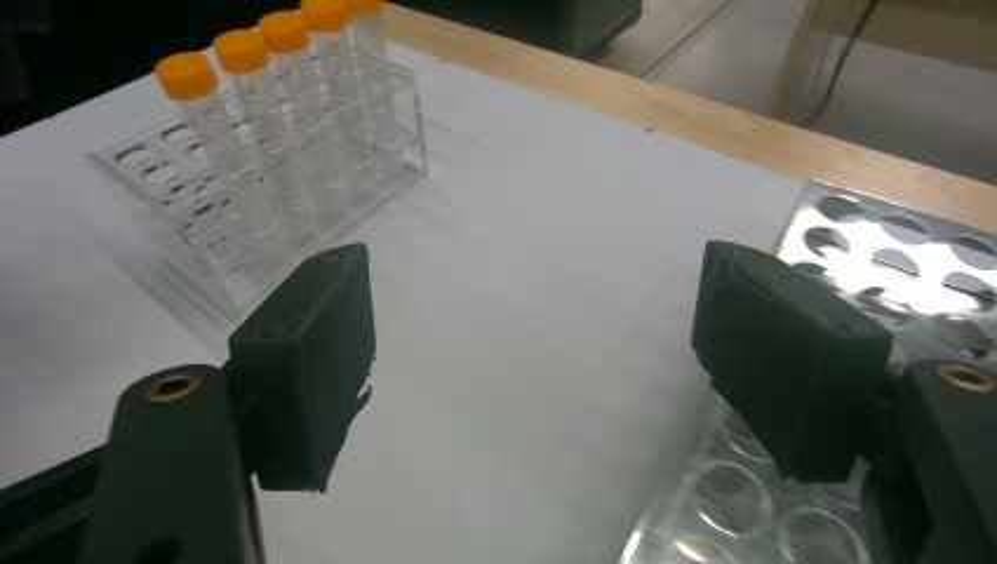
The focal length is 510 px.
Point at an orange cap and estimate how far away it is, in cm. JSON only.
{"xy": [184, 74], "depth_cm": 20.1}
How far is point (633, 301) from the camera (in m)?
0.273
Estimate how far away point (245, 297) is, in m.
0.275
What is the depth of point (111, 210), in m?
0.331
